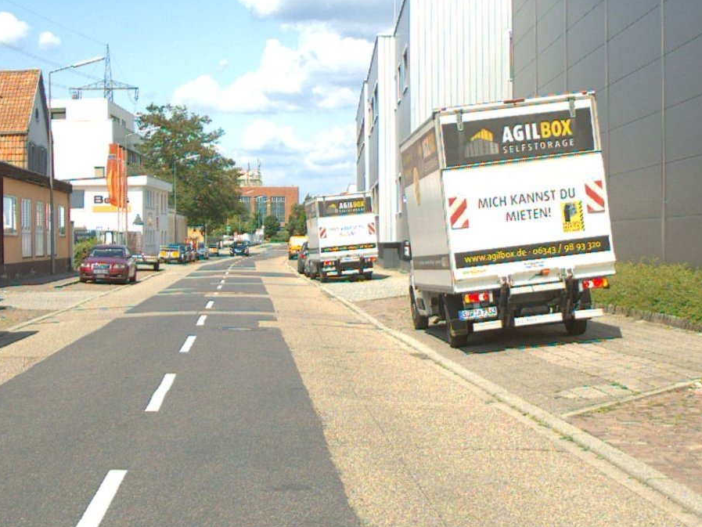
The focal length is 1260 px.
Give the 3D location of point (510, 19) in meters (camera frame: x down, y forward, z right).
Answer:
(-9.24, 50.46, 6.32)

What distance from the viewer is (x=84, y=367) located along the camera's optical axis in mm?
15417

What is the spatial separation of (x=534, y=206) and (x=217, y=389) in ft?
20.2

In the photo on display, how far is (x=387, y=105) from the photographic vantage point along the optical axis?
206ft

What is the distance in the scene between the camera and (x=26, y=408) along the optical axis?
38.5 ft

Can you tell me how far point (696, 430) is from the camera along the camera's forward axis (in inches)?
412

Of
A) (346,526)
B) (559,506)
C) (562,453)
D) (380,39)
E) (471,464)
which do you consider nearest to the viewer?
(346,526)

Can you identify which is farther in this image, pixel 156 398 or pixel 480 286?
pixel 480 286

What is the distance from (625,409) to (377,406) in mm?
2281

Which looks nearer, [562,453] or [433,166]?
[562,453]

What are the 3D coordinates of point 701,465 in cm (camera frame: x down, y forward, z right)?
(134, 904, 244)

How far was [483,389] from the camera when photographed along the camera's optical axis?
14096 mm

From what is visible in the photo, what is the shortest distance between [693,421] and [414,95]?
40.3 m

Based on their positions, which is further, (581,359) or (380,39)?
(380,39)

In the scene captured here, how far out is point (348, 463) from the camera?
883 centimetres

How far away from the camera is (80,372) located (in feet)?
49.2

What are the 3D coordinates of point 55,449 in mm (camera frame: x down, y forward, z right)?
(1323, 9311, -2194)

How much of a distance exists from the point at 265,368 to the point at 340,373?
0.92 metres

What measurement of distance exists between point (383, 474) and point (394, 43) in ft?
182

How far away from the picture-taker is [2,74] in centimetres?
6792

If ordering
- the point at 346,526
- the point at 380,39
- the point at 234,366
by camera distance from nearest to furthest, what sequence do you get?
the point at 346,526
the point at 234,366
the point at 380,39

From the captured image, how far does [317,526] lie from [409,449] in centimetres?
260

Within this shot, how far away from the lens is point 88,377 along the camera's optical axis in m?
14.3
